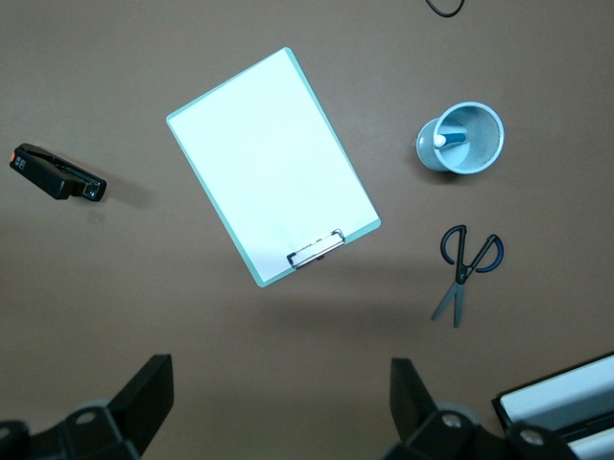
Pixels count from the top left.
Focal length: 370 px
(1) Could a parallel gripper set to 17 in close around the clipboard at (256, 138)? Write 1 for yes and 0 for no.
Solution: 1
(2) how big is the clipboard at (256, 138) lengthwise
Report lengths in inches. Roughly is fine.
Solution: roughly 12 in
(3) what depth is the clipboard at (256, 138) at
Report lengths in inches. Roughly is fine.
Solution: roughly 23 in
